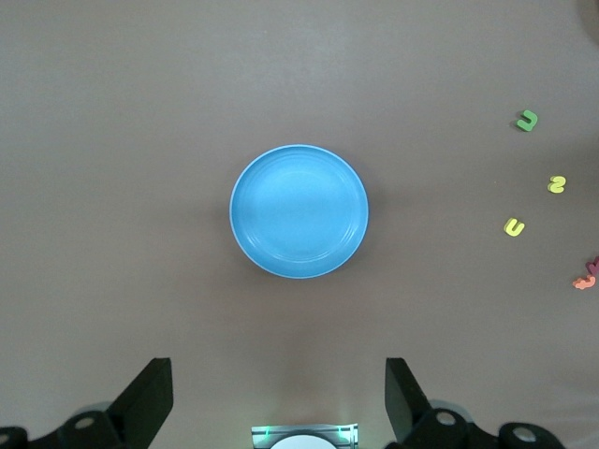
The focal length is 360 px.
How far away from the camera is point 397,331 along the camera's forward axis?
59.7cm

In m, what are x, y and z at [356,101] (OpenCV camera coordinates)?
(0.074, -0.174, 0.496)

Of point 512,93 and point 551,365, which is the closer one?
point 512,93

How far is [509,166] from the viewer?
1.710ft

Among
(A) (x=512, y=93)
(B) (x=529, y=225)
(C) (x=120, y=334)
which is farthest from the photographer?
(C) (x=120, y=334)

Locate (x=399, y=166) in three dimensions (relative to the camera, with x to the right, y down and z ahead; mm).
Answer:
(139, -89, 521)

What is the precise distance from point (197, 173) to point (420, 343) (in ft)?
1.48

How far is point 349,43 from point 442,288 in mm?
389

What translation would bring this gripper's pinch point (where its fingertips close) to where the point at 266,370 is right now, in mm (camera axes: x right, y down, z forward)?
(-52, 181, 455)

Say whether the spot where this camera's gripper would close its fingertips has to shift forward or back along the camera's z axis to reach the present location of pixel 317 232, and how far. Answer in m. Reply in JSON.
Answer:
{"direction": "forward", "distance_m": 0.377}

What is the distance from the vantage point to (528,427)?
0.10m

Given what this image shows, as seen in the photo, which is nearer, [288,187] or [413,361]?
[288,187]

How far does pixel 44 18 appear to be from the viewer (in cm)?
46.7

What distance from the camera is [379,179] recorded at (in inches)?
20.72

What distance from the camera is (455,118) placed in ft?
1.65

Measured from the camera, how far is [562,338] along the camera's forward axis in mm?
602

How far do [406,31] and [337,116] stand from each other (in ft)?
0.46

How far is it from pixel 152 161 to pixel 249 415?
18.39 inches

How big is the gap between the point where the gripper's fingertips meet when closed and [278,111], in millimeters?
404

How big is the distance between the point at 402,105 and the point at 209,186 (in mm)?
297

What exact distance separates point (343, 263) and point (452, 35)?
34.1cm

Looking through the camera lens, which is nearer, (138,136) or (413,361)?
(138,136)

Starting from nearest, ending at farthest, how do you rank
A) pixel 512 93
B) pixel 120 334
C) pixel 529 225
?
pixel 512 93 → pixel 529 225 → pixel 120 334

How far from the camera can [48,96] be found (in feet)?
1.62

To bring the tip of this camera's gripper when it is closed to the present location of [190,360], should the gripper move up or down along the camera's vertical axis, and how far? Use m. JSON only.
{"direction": "down", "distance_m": 0.162}

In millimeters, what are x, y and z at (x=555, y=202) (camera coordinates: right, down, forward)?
(378, -39, 536)

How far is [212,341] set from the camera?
603 millimetres
